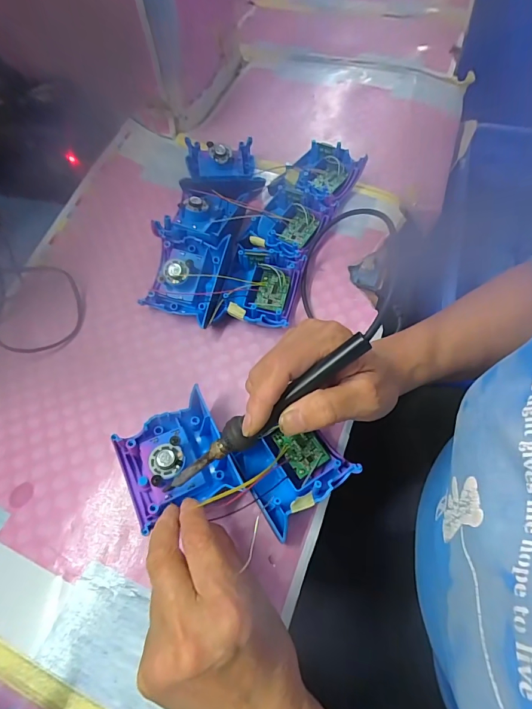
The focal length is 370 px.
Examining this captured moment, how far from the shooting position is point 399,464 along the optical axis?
41.5 centimetres

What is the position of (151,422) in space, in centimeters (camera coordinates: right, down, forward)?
(-9.6, 5.8, 31.4)

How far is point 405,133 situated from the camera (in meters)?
0.534

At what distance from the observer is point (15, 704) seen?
0.812 ft

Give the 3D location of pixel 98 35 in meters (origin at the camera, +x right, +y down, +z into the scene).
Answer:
(-0.179, -0.342, 0.400)

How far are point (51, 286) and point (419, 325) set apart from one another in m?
0.386

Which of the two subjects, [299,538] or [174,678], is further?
[299,538]

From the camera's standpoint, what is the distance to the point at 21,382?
37.1 cm

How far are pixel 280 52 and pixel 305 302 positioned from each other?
1.599ft

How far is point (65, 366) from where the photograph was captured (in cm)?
37.5

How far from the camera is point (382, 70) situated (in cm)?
58.2

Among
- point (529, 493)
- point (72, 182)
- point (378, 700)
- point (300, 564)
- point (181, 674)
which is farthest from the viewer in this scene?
point (72, 182)

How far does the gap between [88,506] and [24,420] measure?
4.34 inches

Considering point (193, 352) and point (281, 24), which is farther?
point (281, 24)

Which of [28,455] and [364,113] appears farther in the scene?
[364,113]

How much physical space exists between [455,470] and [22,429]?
37.3 cm

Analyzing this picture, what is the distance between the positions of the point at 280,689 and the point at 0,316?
1.339 feet

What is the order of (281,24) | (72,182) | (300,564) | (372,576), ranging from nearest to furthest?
(300,564) → (372,576) → (72,182) → (281,24)

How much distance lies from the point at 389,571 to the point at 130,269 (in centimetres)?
43.3

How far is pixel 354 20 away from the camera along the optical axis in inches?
27.16

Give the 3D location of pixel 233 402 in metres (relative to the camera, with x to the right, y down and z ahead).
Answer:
(-0.031, 0.045, 0.352)

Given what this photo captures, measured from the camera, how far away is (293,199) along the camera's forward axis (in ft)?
1.346

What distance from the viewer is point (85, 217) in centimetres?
45.7
